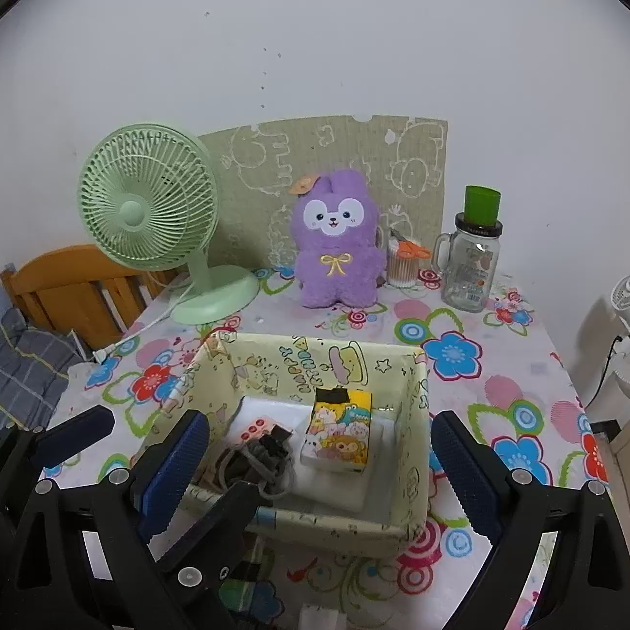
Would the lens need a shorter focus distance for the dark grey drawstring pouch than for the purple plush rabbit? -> yes
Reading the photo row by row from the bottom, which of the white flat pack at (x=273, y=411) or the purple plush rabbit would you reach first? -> the white flat pack
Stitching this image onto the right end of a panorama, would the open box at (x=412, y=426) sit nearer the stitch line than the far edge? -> no
